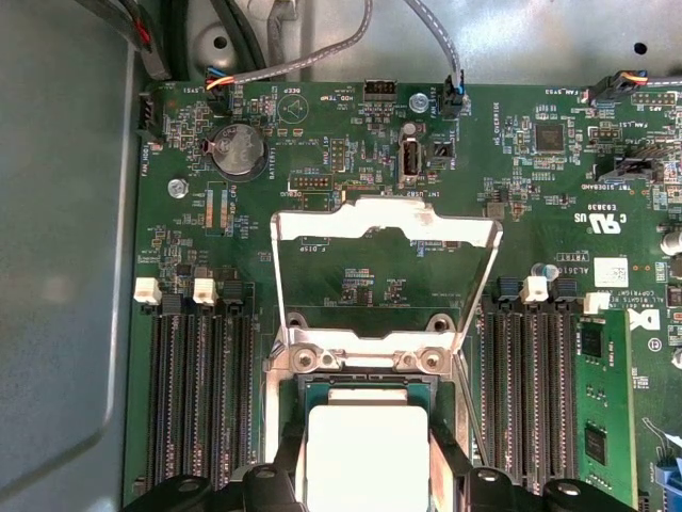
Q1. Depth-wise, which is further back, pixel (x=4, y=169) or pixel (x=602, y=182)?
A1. Pixel (x=602, y=182)

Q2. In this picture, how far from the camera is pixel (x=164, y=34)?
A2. 7.0 inches

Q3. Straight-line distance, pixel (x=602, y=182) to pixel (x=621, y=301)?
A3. 1.8 inches

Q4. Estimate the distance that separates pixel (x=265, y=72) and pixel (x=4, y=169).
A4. 3.3 inches

